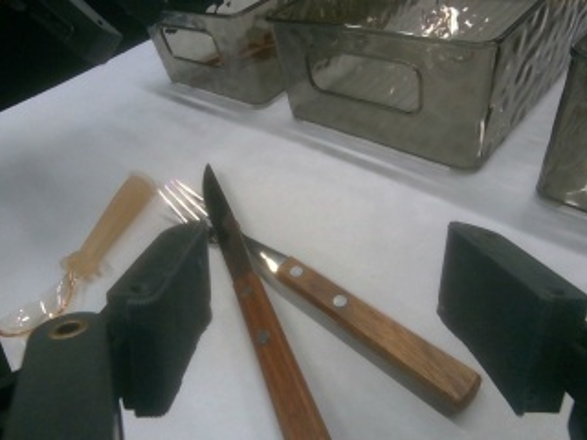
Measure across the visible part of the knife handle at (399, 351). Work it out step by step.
True size ≈ 9.6 cm
Opposite edges: (277, 270), (471, 399)
Size in the image = √((471 - 277)² + (399 - 270)²) = 233 px
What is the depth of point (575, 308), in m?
0.067
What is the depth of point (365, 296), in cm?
18.8
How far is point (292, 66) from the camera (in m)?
0.275
